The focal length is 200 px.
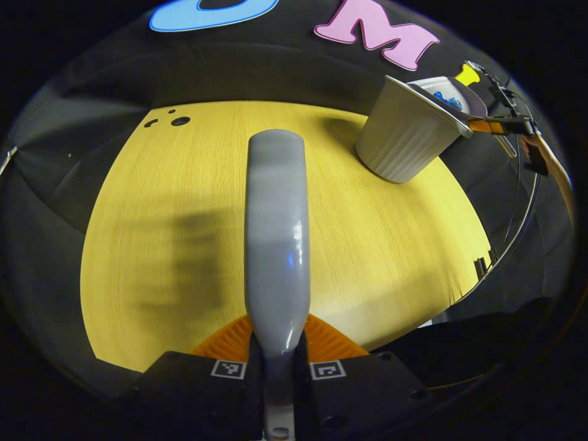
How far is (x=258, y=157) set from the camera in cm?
12.3

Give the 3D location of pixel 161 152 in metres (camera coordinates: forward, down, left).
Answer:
(0.354, -0.182, 0.304)

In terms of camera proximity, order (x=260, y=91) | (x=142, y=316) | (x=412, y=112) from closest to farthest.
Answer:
1. (x=142, y=316)
2. (x=412, y=112)
3. (x=260, y=91)

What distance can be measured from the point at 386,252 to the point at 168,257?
39.0 cm

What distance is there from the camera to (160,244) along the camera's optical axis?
0.26 meters

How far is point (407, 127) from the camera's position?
0.31 meters

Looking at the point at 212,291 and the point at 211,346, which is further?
the point at 212,291

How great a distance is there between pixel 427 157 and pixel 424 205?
0.17 m

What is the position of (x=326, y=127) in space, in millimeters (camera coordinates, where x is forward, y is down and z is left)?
(526, -317, -103)

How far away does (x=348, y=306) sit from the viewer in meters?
0.28

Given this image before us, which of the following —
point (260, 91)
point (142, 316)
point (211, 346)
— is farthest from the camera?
point (260, 91)

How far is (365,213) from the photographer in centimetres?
38.5

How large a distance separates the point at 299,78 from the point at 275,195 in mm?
594

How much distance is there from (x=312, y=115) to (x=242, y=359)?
67.6cm

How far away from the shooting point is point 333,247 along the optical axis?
331 millimetres

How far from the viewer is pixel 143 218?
0.27 metres

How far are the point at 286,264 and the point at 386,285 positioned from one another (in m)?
0.29

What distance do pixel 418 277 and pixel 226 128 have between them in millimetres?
604

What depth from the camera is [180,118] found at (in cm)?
43.4

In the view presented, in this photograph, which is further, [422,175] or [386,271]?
[422,175]

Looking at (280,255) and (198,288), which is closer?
(280,255)

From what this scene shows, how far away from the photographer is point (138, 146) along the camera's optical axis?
0.35 metres

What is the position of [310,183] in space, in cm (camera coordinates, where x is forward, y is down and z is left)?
(39.0, -8.5, -3.4)
